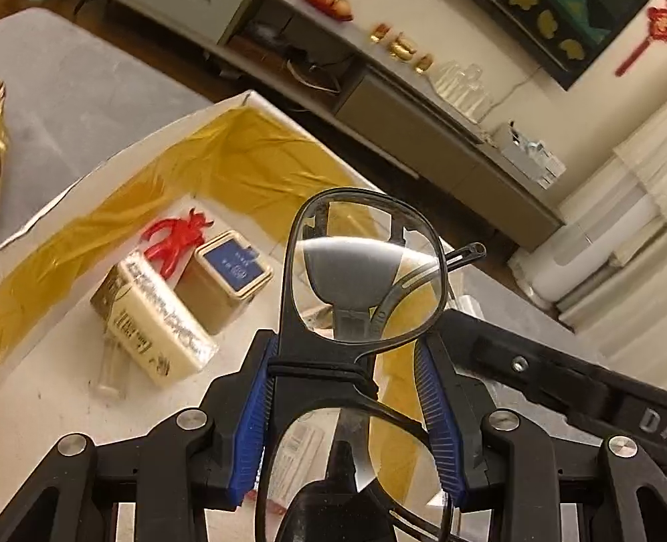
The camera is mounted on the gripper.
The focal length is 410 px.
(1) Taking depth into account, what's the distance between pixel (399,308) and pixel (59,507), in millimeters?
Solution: ~101 mm
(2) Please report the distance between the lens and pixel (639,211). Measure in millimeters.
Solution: ~1538 mm
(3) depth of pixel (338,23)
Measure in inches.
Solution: ~53.3 in
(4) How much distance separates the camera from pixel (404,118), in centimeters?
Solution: ~140.6 cm
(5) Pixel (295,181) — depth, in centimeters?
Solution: ~32.2 cm
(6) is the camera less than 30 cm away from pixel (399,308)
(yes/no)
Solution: yes
